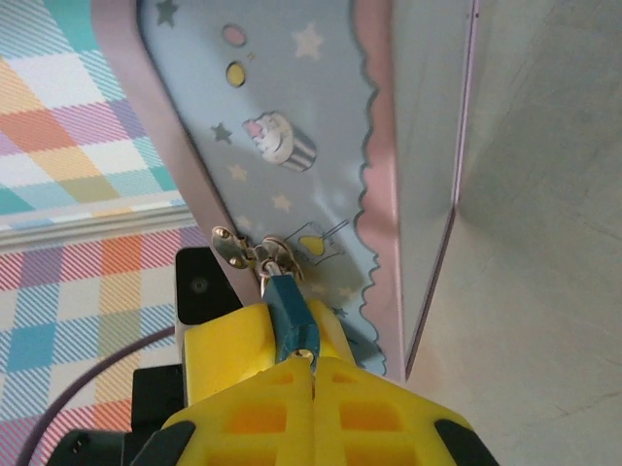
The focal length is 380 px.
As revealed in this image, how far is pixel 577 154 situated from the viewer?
5.59 inches

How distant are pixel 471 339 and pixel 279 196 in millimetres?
197

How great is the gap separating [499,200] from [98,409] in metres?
0.789

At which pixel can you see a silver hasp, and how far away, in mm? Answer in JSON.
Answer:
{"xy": [255, 249], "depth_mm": 133}

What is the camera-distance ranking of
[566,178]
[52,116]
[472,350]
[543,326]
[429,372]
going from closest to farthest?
1. [566,178]
2. [543,326]
3. [472,350]
4. [429,372]
5. [52,116]

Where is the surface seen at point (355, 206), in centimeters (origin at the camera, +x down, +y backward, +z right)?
(-0.8, -10.3, 1.3)

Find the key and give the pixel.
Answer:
[307, 355]

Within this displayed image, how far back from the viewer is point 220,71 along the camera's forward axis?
0.291ft

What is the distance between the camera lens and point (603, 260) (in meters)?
0.138

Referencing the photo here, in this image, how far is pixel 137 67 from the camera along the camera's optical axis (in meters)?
0.094

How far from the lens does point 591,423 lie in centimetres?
15.6

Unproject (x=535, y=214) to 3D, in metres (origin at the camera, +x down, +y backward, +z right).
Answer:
(-0.009, -0.171, 0.103)

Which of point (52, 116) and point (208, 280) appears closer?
point (208, 280)

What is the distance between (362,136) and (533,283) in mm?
140

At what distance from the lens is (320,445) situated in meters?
0.058

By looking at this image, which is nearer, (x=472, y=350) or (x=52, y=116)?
(x=472, y=350)

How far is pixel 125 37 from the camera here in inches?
3.50

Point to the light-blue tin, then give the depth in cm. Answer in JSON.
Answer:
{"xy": [292, 116], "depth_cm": 9.1}

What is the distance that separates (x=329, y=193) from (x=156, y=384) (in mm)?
117

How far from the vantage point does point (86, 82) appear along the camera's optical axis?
536 mm

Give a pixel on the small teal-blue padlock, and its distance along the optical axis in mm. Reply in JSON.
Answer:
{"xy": [290, 309], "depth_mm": 105}
